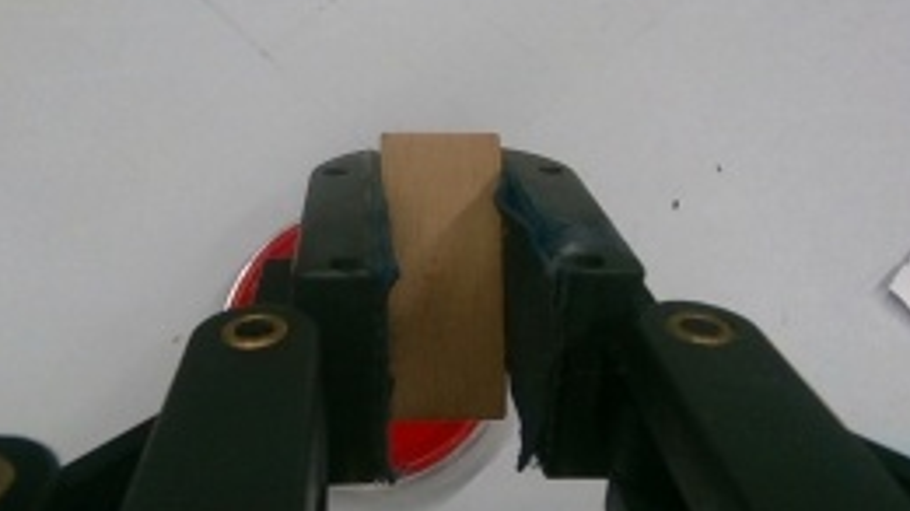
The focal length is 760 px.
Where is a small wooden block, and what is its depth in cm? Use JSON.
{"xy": [449, 274], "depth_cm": 10.4}
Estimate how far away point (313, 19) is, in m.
0.254
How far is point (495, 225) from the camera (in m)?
0.105
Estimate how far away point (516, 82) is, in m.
0.241
